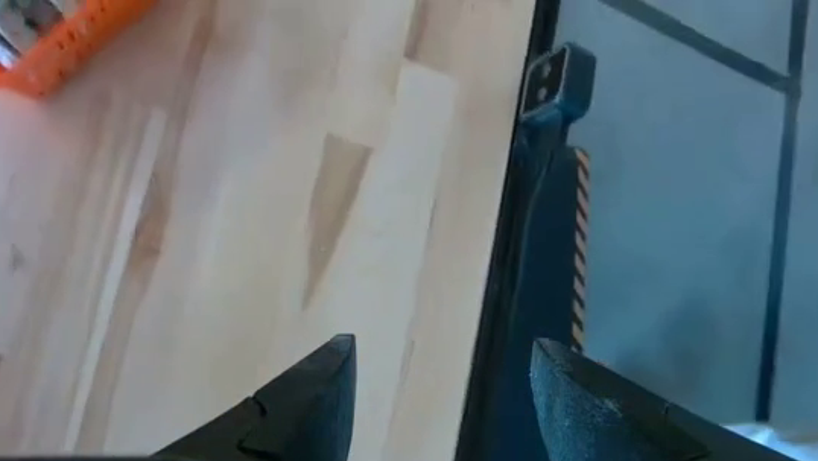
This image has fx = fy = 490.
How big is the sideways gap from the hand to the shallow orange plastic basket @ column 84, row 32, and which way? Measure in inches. left by 6.9 in
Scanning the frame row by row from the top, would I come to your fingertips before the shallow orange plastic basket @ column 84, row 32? no
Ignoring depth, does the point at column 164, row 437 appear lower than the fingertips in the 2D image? yes
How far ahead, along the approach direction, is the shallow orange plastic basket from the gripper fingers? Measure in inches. around 7.1 in
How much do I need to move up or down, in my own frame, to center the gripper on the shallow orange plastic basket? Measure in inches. up by 3.5 in
